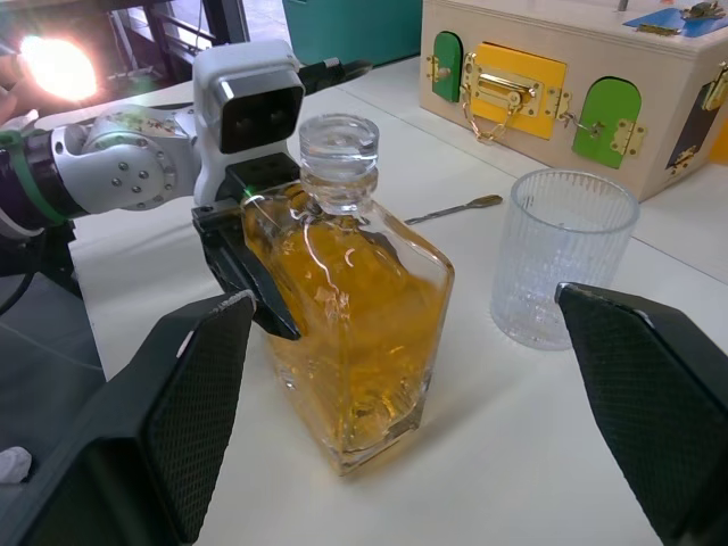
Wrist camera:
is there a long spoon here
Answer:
yes
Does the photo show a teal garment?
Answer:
no
